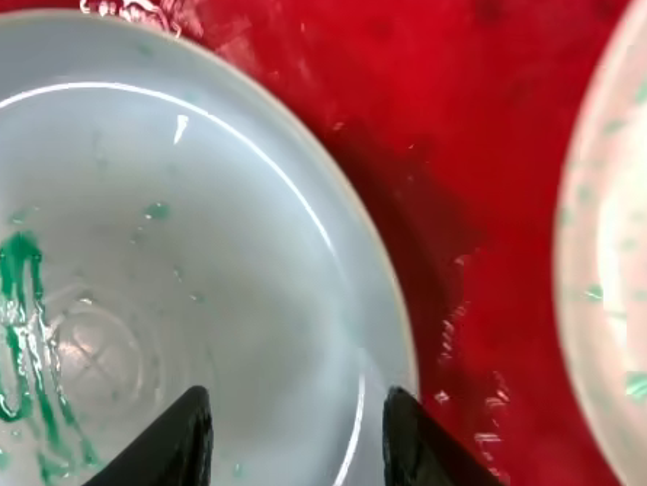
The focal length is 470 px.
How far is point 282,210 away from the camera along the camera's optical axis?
0.12 metres

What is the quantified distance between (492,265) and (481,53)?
5.2 centimetres

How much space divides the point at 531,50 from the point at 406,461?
0.10 meters

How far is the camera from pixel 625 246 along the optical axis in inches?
4.30

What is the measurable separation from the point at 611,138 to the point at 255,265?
88 mm

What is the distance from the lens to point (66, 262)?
0.430ft

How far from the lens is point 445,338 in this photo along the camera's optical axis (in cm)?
12.3

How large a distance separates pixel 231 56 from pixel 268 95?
16mm

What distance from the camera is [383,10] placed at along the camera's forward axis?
0.12m

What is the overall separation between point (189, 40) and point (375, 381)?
10.3 cm

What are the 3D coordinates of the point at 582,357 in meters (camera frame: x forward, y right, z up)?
(0.116, 0.062, -0.027)

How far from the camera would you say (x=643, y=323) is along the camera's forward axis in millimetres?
110

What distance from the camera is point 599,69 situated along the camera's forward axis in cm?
11.1

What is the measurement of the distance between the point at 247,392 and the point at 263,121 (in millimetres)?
72

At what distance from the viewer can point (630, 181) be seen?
108 millimetres

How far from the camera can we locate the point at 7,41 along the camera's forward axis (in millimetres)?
122

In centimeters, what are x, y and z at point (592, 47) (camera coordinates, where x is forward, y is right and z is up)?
(11.1, 6.2, 4.5)

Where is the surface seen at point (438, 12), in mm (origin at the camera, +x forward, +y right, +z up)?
(115, 28, 56)
